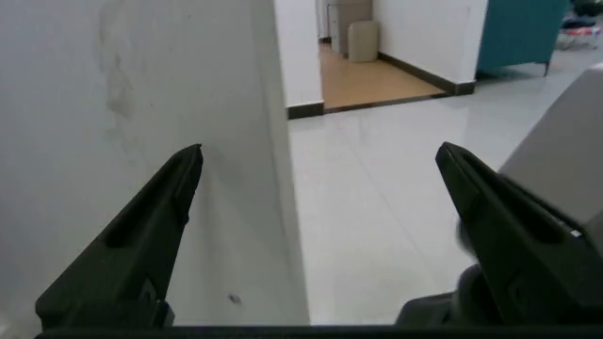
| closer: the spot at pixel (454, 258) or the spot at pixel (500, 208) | the spot at pixel (500, 208) |
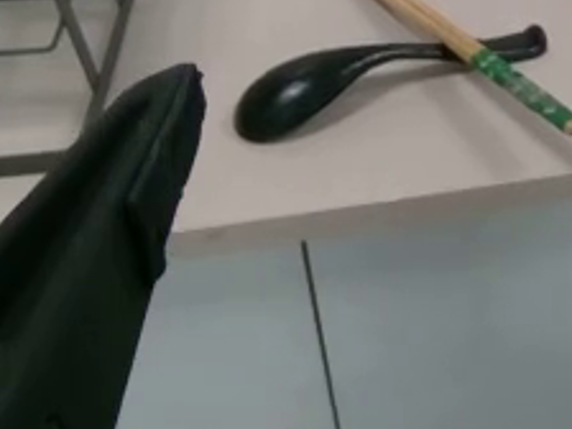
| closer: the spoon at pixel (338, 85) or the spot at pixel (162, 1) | the spoon at pixel (338, 85) |
